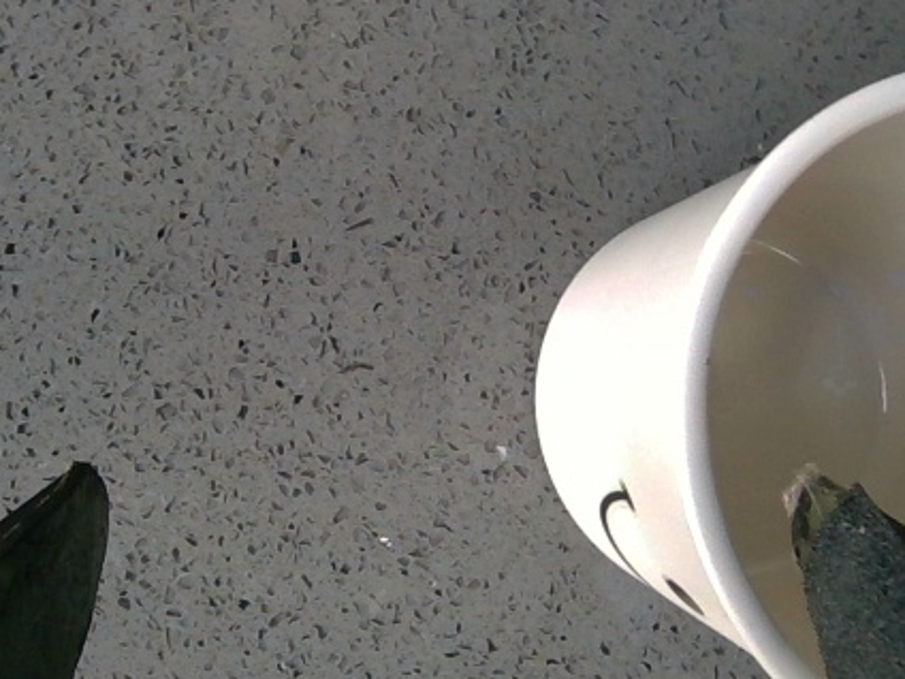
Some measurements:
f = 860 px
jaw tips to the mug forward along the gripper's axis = 8.4 cm
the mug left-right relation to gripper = right
